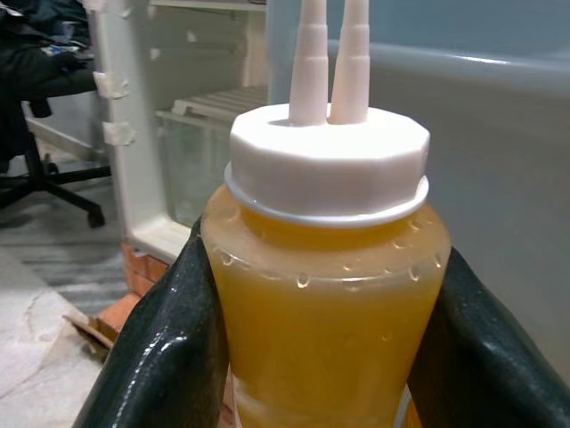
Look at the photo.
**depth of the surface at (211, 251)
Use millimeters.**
62 millimeters.

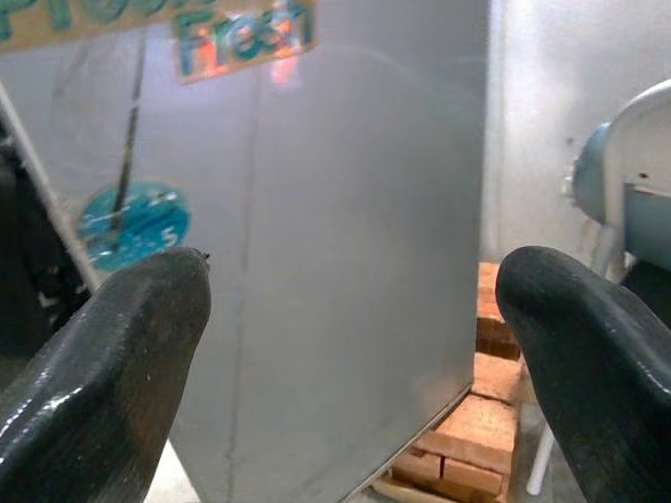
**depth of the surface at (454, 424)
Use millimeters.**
803 millimeters.

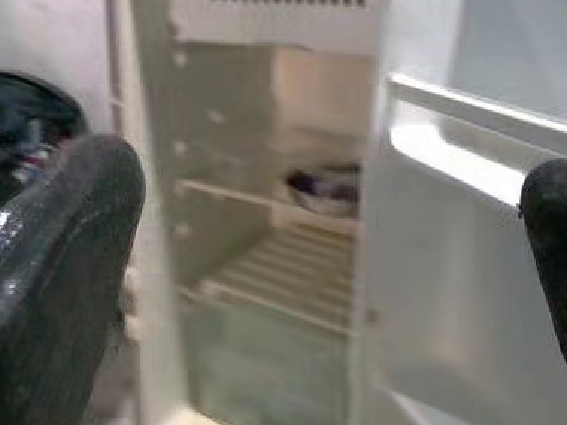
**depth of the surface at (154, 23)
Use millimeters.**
754 millimeters.

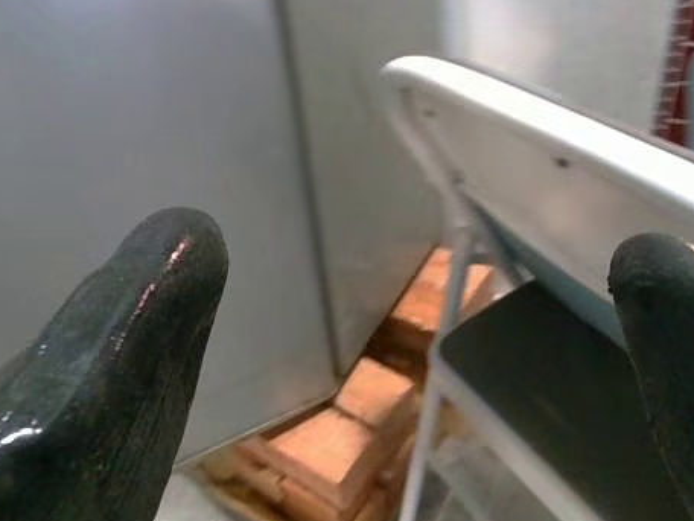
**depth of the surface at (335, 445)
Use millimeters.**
853 millimeters.

